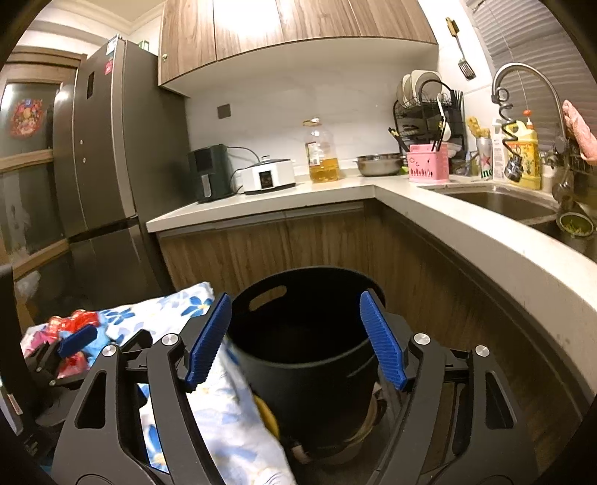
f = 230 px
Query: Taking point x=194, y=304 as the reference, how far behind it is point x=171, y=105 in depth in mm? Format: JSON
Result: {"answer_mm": 557}
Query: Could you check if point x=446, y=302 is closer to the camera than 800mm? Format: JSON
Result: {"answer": true}
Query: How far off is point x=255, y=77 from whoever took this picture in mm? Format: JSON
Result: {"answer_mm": 1135}
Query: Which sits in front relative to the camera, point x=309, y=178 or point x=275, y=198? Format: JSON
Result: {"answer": "point x=275, y=198"}
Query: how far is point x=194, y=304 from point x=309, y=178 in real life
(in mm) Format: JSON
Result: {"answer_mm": 974}
